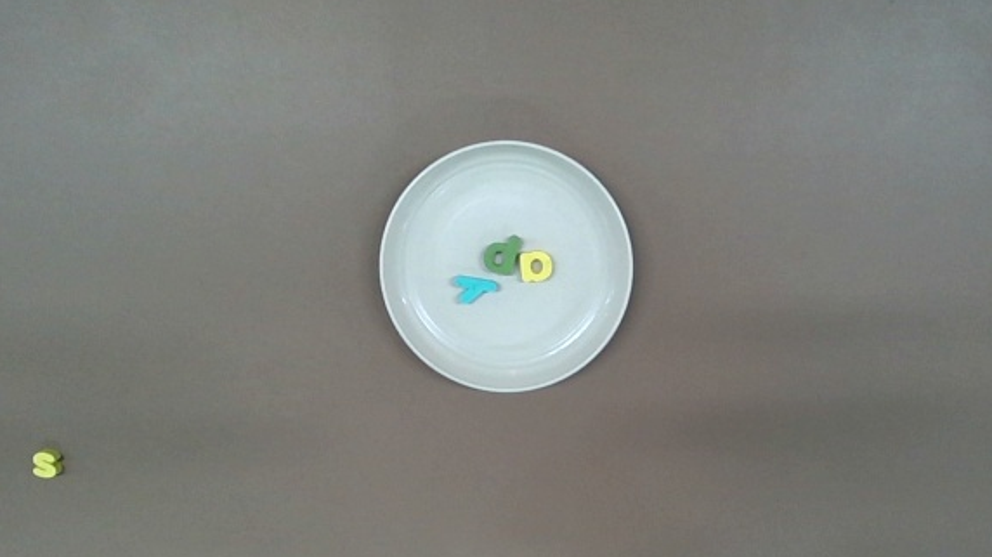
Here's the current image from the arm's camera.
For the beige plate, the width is 19.9 centimetres.
